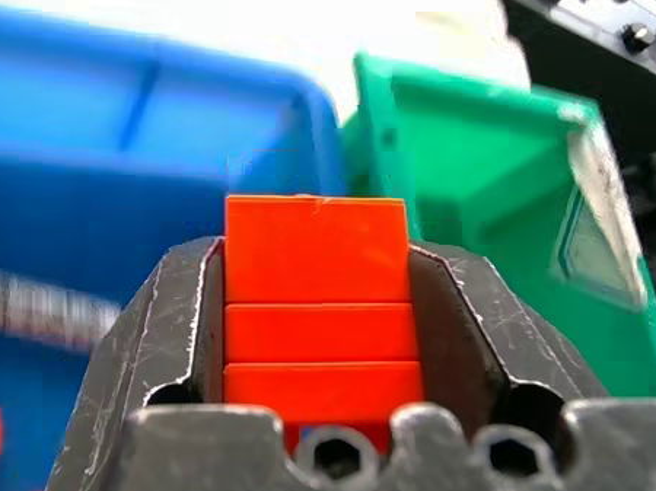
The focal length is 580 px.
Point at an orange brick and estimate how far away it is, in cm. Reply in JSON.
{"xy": [317, 280], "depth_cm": 9.1}
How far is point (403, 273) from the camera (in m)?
0.092
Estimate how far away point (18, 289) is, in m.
0.180
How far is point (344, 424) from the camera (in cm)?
8.3
